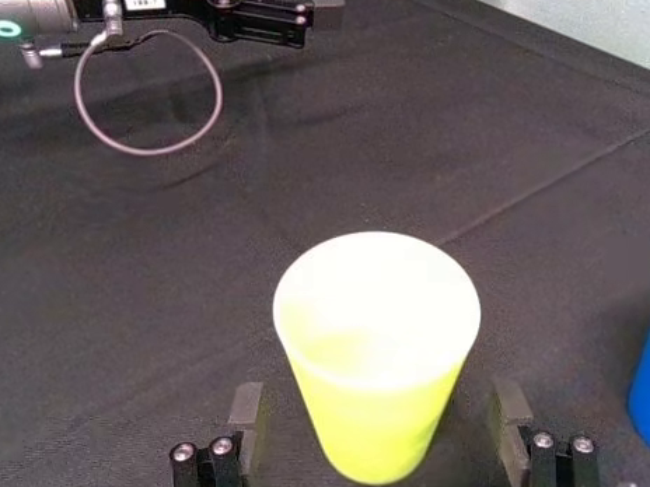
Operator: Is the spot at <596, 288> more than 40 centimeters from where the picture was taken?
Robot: Nope
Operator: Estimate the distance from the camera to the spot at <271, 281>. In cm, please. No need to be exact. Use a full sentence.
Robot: Looking through the camera, the spot at <271, 281> is about 29 centimeters away.
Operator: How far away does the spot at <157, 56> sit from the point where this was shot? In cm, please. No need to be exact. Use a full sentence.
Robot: Relative to the camera, the spot at <157, 56> sits at a depth of 50 centimeters.
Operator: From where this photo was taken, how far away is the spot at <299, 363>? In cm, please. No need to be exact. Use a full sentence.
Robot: From the lens, the spot at <299, 363> is about 16 centimeters away.
